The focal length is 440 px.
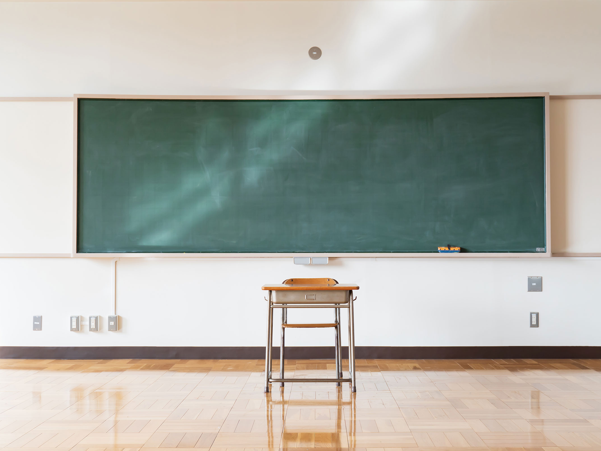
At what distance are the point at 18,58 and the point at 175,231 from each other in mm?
2150

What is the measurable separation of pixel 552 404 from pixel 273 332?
82.9 inches

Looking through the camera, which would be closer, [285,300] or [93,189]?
[285,300]

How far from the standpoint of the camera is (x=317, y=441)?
227cm

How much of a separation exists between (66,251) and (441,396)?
133 inches

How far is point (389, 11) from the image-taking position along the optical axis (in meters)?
4.05

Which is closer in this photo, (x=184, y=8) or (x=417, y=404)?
(x=417, y=404)

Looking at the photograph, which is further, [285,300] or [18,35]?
[18,35]

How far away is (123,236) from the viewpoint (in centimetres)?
403

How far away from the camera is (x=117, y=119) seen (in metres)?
4.05

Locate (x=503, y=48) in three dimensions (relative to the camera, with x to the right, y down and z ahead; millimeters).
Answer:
(1864, -1624, 4034)

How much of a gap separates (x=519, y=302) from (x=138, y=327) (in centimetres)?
348

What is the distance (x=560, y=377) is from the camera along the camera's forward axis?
340 cm

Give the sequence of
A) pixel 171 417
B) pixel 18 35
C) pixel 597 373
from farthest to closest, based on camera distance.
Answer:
pixel 18 35, pixel 597 373, pixel 171 417

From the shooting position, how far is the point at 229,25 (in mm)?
4082

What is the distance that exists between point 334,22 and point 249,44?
2.63 feet

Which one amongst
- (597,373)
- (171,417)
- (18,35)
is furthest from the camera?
(18,35)

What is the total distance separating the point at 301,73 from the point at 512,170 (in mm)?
2090

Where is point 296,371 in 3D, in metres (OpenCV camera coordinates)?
(-0.03, 1.20, 3.64)

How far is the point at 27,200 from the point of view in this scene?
13.3 ft

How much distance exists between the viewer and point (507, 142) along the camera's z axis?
3960mm

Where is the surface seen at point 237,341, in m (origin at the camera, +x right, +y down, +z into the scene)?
(-0.57, 1.05, 4.05)

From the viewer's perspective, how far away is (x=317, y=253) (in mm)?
3978
